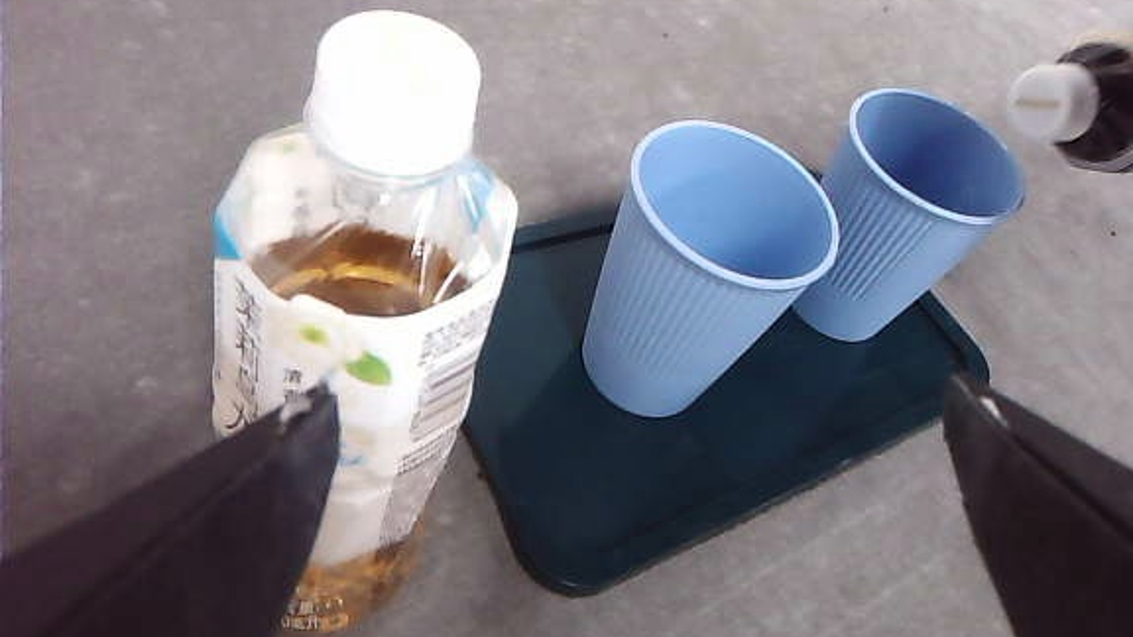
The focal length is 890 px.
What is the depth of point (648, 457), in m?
0.37
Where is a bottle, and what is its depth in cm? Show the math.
Location: (364, 229)
Opposite edges: (215, 284), (475, 357)
Apparent size = √((475 − 215)² + (357 − 284)²) = 270 px
Real size ≈ 5.8 cm
Depth = focal length × real size / apparent size = 890 × 5.8 / 270 = 19.1 cm
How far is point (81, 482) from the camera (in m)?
0.30
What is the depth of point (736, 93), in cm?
58.2
